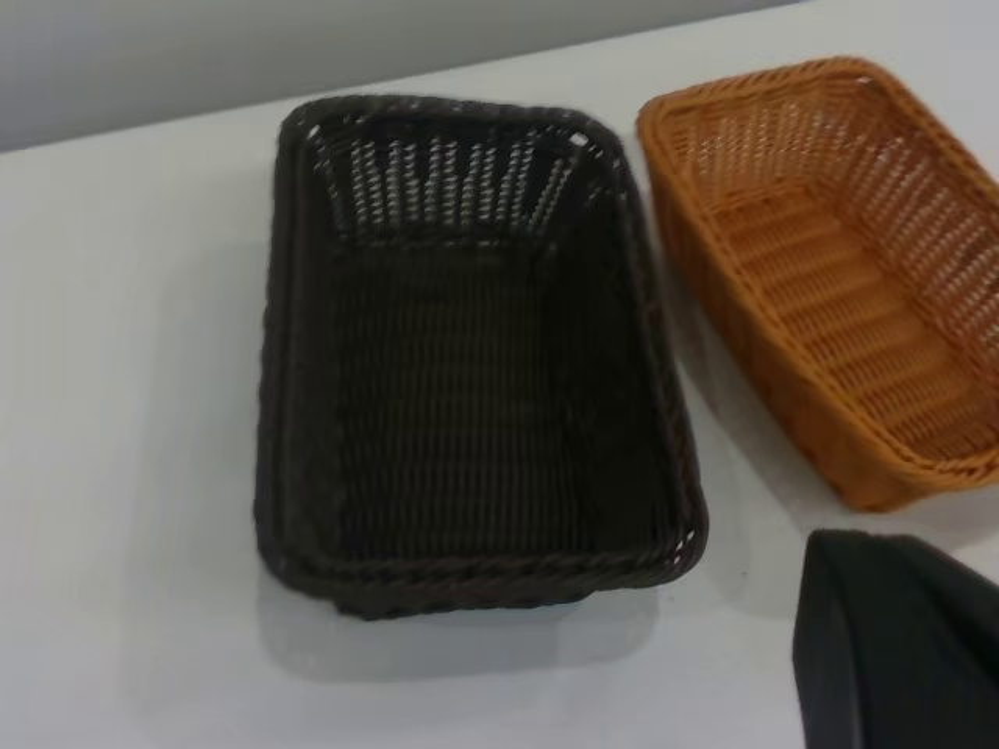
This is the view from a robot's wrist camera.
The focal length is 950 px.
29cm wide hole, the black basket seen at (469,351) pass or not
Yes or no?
Yes.
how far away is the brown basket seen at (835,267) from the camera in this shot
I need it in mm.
About 657mm.
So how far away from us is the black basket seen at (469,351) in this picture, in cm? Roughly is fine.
About 58cm.
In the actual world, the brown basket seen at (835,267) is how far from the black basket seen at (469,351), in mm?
About 266mm.
